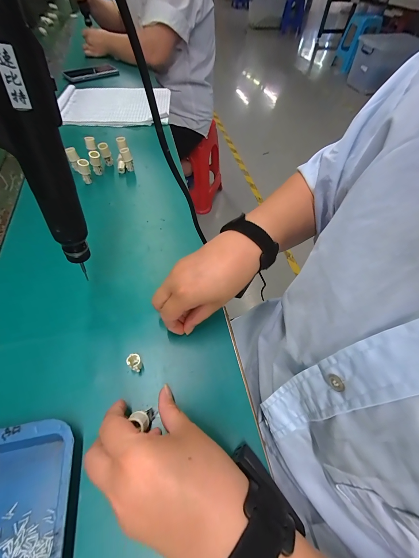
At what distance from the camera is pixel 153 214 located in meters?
0.413

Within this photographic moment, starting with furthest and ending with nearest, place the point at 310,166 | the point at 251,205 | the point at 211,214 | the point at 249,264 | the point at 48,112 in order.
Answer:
1. the point at 251,205
2. the point at 211,214
3. the point at 310,166
4. the point at 249,264
5. the point at 48,112

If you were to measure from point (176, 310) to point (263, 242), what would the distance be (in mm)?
124

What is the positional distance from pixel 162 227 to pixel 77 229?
0.178 metres

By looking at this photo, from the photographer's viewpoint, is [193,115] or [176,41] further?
[193,115]

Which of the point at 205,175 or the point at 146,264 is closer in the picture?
the point at 146,264

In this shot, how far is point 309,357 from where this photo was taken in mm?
186

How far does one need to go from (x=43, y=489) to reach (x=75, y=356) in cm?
11.8

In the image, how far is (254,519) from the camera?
147 mm

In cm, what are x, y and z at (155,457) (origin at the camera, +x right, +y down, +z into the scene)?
(-3.8, 12.4, 16.4)

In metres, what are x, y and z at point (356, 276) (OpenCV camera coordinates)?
(0.102, -0.002, 0.164)

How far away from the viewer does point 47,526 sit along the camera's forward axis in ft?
0.636

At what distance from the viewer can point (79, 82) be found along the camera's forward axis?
2.265 ft

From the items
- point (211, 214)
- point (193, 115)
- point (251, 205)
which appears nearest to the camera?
point (193, 115)

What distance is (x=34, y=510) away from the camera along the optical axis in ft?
0.651

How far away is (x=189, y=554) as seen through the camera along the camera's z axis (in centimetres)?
14.6

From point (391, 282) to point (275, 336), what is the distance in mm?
172

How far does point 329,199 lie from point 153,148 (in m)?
0.552

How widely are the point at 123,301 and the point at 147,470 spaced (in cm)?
21.3

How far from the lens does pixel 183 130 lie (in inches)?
39.80

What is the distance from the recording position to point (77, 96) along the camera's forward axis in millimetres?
644

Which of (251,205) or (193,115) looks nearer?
(193,115)

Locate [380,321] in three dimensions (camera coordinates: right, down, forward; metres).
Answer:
(0.105, 0.026, 0.145)
